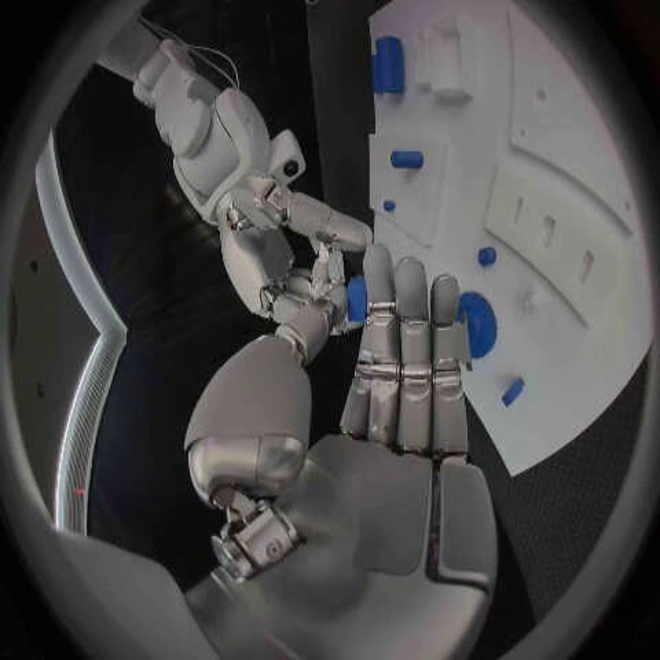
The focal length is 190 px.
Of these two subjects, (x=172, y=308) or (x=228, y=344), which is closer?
(x=228, y=344)

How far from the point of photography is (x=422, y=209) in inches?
7.67

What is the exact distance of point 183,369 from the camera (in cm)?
77.6

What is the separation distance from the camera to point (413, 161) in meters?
0.161

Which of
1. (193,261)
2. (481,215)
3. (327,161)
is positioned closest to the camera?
(481,215)

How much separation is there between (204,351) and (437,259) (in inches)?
40.34

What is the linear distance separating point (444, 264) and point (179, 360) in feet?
3.835

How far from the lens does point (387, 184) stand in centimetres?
24.1

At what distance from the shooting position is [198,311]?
41.43 inches

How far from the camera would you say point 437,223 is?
19.0cm

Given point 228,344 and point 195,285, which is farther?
point 195,285

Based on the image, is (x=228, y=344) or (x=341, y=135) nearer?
(x=341, y=135)

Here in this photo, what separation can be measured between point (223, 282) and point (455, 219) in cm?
140.3

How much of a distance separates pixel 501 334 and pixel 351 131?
384 millimetres

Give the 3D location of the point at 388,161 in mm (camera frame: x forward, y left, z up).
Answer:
(218, -78, 192)

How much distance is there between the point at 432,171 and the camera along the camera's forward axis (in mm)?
159

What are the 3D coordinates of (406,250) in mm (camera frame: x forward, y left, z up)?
(270, -113, 100)

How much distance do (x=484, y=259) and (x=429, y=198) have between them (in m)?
0.087

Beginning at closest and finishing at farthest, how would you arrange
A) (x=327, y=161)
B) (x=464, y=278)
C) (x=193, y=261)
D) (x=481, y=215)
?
(x=481, y=215) < (x=464, y=278) < (x=327, y=161) < (x=193, y=261)

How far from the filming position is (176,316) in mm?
1067

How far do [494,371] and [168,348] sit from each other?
4.574 ft

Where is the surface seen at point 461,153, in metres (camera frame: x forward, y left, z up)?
(0.125, -0.124, 0.139)

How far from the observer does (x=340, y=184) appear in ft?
1.440
